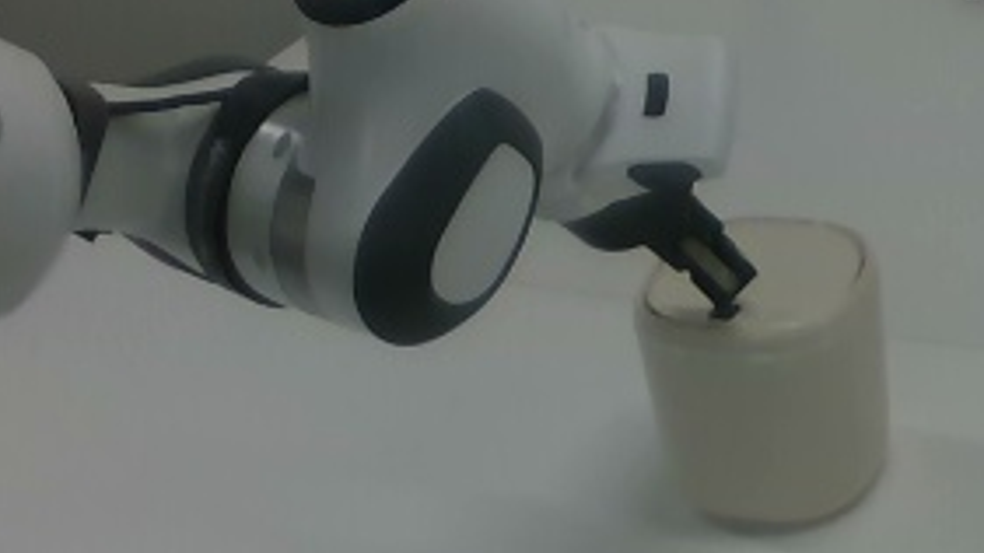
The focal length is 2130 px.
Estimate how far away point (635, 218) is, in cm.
101.0
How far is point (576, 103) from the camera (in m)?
0.93
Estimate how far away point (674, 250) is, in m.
1.04
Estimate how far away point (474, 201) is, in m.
0.87
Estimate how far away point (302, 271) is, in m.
0.87
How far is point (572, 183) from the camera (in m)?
0.96
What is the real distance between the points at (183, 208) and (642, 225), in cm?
22.2
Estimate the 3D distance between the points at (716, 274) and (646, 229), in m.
0.05
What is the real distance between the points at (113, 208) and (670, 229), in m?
0.27
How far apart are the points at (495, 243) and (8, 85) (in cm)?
24.7
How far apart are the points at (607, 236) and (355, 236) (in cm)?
19.0
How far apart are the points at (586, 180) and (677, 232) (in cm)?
9.2
